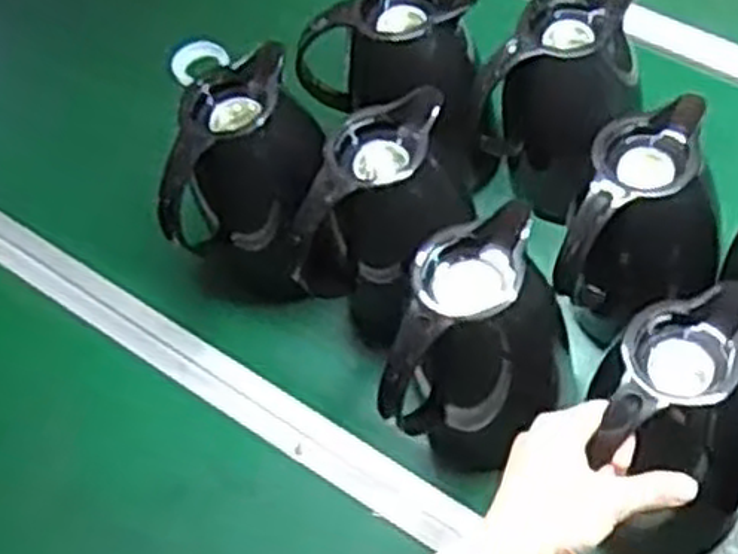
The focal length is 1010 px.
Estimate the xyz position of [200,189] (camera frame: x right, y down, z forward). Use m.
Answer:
(-0.133, -0.072, 0.857)

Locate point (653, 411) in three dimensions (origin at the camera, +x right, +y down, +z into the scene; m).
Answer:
(0.173, 0.083, 0.599)

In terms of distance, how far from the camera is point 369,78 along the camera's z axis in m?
0.894

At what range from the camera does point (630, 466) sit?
0.601 meters

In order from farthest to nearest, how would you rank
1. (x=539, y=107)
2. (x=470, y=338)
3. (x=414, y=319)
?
(x=539, y=107)
(x=470, y=338)
(x=414, y=319)

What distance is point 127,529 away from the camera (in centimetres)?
90.2

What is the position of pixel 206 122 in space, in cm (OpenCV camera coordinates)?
(-12.7, -12.4, 84.2)

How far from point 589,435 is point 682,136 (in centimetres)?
25.1

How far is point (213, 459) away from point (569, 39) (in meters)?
0.464

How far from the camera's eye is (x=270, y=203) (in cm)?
89.7

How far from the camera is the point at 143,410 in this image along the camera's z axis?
961mm

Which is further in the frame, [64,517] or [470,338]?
[64,517]

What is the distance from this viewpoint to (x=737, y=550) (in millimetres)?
739

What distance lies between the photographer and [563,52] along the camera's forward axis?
2.596 ft

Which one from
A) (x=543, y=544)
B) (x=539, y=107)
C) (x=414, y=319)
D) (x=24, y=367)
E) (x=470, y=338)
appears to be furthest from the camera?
(x=24, y=367)

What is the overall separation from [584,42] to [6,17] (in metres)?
0.588

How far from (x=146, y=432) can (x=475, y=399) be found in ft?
1.085

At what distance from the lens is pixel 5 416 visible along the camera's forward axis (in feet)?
3.293

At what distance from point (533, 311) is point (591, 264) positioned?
0.093 meters

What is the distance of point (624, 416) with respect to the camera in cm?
60.4

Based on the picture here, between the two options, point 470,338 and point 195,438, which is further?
point 195,438

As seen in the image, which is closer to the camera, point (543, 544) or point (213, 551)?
point (543, 544)

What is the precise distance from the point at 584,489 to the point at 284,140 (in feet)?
1.328
